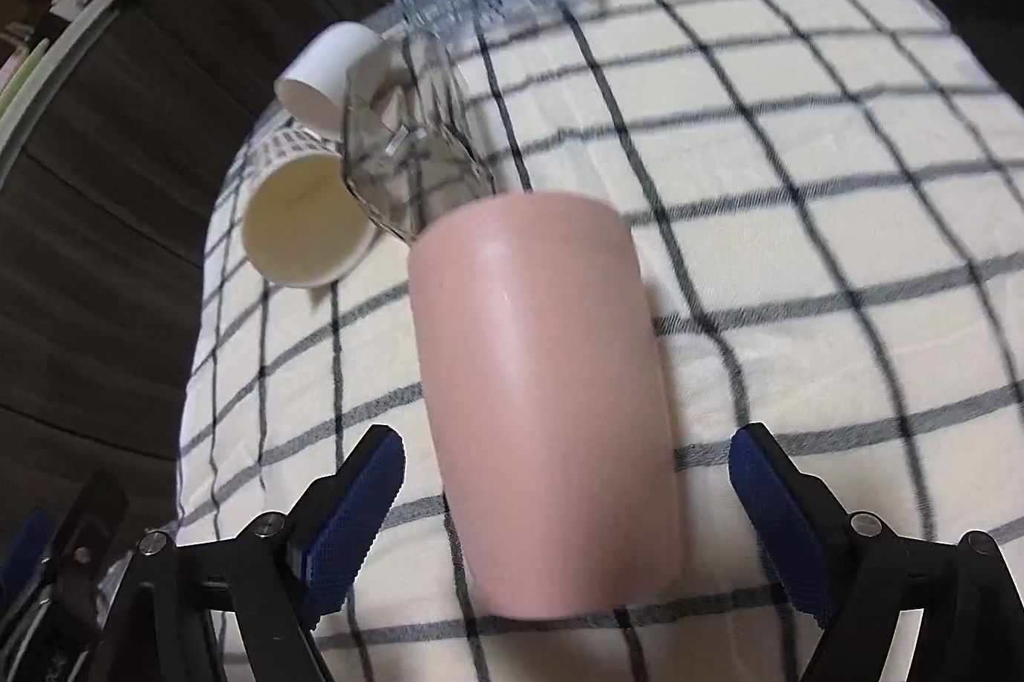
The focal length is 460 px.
Which side of the pink cup at (544, 397), right or left in the image, would need padding to protect it from a sideways knock against the white paper cup at (304, 232)?
Left.

Cropping away the upper part of the picture bit by bit, which of the pink cup at (544, 397) or the white paper cup at (304, 232) is the last to remain?
The pink cup.

If I flick the checked cloth at (879, 269) sideways toward whichever left-or-right border of the image is farthest, does it go right or left?
Left.

In a horizontally flipped copy of this photo, is the pink cup at (544, 397) to the left or right of the white paper cup at (304, 232)?
Left.

Suppose the picture is shown in a mirror. Does the checked cloth at (879, 269) then appear on the left?
Yes.

For the white paper cup at (304, 232) and the pink cup at (544, 397) to be equally far from the camera by moving only the white paper cup at (304, 232), should the white paper cup at (304, 232) go toward the camera or away from the camera?
Toward the camera.

